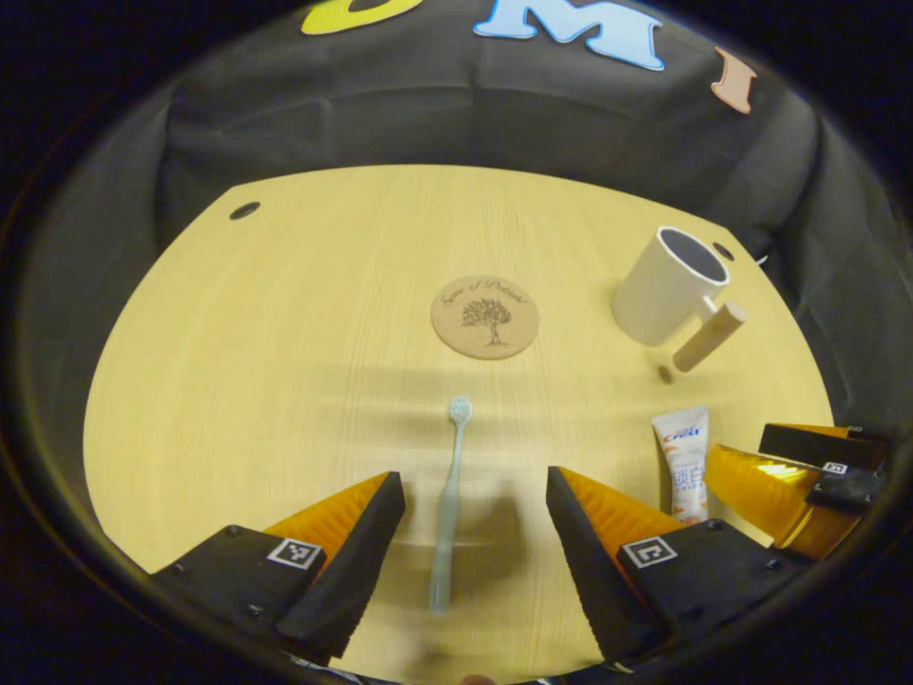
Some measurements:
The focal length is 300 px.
**Tell me if the round tan coaster is wider than 20 centimetres.**
no

**From this vantage point, how far off is the wooden peg handle? (Unit: cm)**
17.4 centimetres

